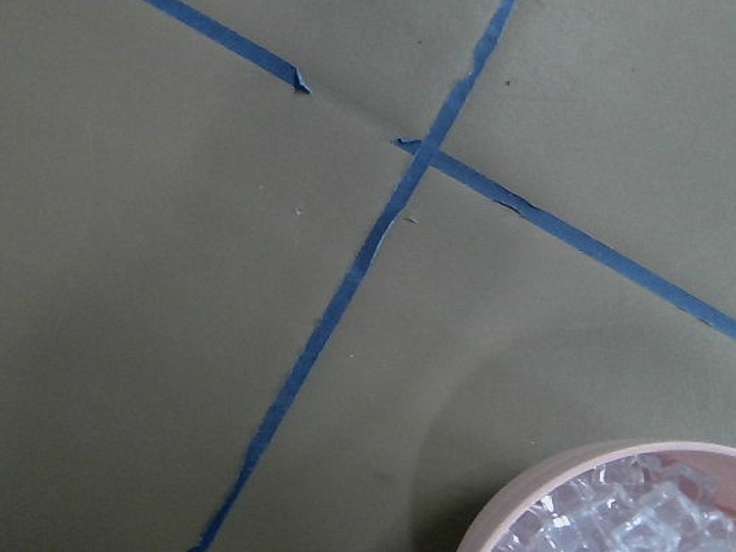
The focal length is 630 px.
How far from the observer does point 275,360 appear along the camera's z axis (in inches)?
13.80

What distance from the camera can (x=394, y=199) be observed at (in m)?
0.358

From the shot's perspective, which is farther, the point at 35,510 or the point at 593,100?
the point at 593,100

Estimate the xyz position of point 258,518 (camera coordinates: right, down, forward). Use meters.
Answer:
(-0.061, 0.135, 0.348)

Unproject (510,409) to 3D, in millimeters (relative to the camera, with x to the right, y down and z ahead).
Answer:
(81, 76, 363)

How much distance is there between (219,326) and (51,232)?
10.3cm

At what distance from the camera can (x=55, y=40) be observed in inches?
13.43

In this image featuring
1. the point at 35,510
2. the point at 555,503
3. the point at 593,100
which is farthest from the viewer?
the point at 593,100

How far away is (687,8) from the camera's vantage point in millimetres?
377

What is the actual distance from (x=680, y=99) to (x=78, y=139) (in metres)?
0.340

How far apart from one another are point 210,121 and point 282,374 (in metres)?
0.145

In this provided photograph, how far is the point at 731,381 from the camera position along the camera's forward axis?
1.233 ft

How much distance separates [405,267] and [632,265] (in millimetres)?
132

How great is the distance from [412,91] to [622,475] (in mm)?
230

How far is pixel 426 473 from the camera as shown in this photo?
35.7cm

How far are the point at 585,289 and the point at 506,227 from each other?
0.058 meters

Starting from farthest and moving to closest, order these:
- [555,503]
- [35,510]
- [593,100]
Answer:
[593,100], [35,510], [555,503]

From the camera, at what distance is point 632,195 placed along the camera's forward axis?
37.2 centimetres

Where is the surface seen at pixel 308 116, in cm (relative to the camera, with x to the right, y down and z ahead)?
(-3.3, -8.9, 35.4)

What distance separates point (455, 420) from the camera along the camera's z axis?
359 mm

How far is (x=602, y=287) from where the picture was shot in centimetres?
36.9

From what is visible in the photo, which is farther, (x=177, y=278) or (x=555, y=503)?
(x=177, y=278)

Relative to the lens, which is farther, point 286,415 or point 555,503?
point 286,415
